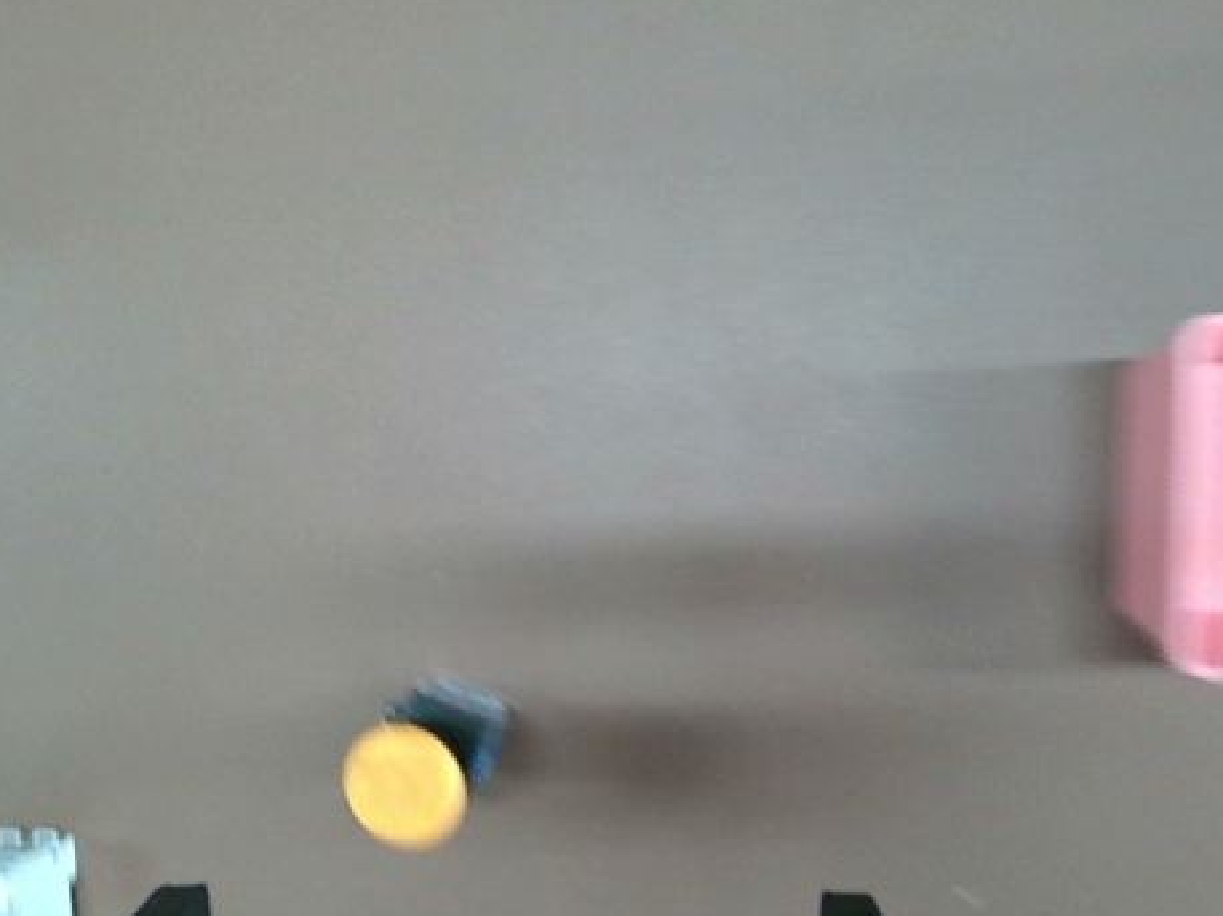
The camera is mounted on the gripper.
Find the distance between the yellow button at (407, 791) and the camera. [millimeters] 329 mm
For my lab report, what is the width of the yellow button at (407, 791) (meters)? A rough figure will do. 0.04 m
